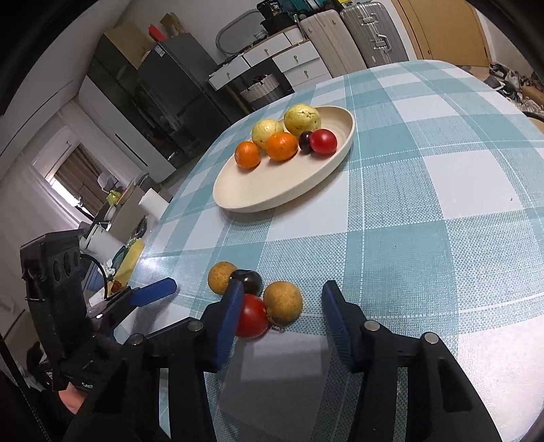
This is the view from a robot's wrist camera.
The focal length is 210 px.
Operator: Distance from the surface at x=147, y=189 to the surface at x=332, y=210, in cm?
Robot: 182.8
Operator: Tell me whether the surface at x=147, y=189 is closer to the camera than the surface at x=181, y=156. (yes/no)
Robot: yes
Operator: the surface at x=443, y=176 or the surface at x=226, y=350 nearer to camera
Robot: surface at x=226, y=350
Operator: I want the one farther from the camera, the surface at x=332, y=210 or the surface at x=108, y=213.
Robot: surface at x=108, y=213
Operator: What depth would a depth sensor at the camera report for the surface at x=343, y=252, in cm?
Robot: 14.2
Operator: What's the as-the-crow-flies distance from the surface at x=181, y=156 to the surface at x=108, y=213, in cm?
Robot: 190.6
